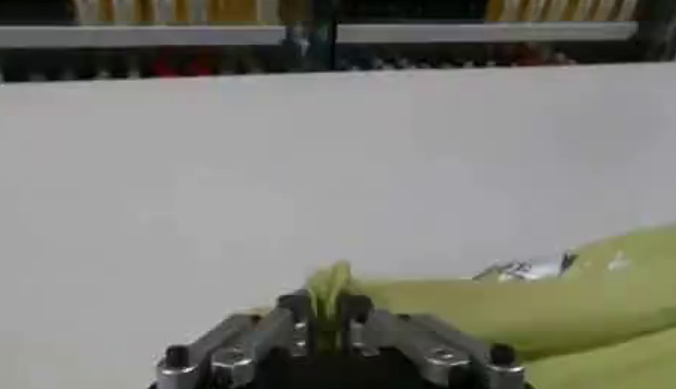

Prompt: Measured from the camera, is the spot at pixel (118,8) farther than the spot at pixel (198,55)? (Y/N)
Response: N.

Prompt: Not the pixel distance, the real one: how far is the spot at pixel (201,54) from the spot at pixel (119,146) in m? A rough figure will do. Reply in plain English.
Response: The segment joining the spot at pixel (201,54) and the spot at pixel (119,146) has a length of 0.84m.

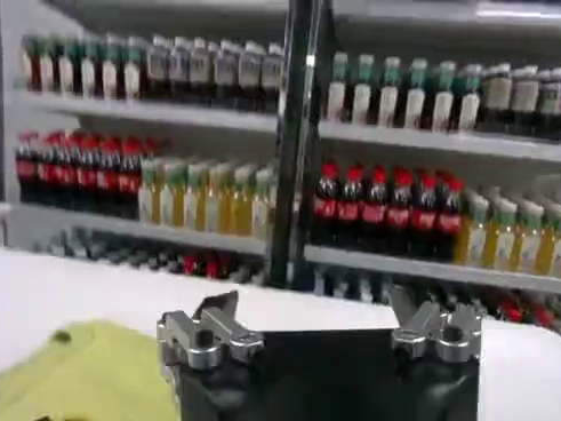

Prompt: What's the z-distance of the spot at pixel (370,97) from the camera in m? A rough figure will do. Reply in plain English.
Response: The photo places the spot at pixel (370,97) at a depth of 1.08m.

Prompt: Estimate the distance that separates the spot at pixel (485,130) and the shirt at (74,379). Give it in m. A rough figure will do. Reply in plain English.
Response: Taking depth into account, the spot at pixel (485,130) and the shirt at (74,379) are 1.09m apart.

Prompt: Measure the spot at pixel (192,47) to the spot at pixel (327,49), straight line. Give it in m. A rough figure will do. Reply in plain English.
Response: The distance from the spot at pixel (192,47) to the spot at pixel (327,49) is 0.41m.

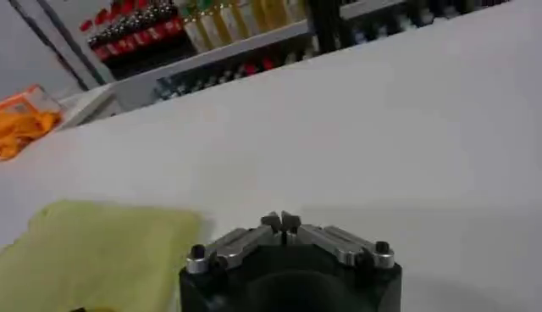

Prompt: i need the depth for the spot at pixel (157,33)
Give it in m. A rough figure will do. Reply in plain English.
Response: The range from the camera to the spot at pixel (157,33) is 1.03m.

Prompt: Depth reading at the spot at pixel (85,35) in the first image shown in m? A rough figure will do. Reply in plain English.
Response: From where the picture was taken, the spot at pixel (85,35) in the first image shown is about 0.92m away.

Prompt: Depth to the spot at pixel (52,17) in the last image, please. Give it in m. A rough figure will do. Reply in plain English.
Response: Measured from the camera, the spot at pixel (52,17) in the last image is 1.69m away.

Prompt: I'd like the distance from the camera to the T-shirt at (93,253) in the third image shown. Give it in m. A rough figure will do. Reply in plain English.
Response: From where the picture was taken, the T-shirt at (93,253) in the third image shown is about 0.29m away.

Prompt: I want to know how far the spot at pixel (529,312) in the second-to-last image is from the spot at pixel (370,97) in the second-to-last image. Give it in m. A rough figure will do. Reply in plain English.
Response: Measured in 3D, the distance from the spot at pixel (529,312) in the second-to-last image to the spot at pixel (370,97) in the second-to-last image is 0.78m.

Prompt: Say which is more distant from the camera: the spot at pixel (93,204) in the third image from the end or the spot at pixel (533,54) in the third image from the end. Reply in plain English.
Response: Of the spot at pixel (93,204) in the third image from the end and the spot at pixel (533,54) in the third image from the end, the camera is farther from the spot at pixel (533,54) in the third image from the end.

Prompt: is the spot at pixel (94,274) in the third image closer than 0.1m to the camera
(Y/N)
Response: N.

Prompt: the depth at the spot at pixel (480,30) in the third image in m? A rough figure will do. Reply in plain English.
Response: Judging by eye, the spot at pixel (480,30) in the third image is 0.37m from the camera.

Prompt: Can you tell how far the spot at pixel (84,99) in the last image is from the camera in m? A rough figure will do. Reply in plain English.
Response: The distance from the camera to the spot at pixel (84,99) in the last image is 0.90m.

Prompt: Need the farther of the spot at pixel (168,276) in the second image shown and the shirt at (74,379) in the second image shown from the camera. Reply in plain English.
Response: Looking at the spot at pixel (168,276) in the second image shown and the shirt at (74,379) in the second image shown, the one further back is the spot at pixel (168,276) in the second image shown.

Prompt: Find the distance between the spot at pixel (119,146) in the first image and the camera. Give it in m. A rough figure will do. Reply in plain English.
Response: The distance from the camera to the spot at pixel (119,146) in the first image is 0.41m.

